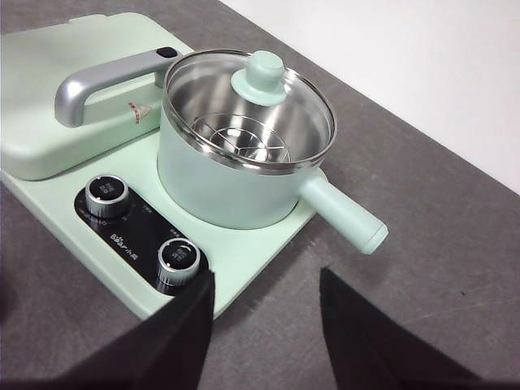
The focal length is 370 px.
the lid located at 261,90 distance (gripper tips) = 8 in
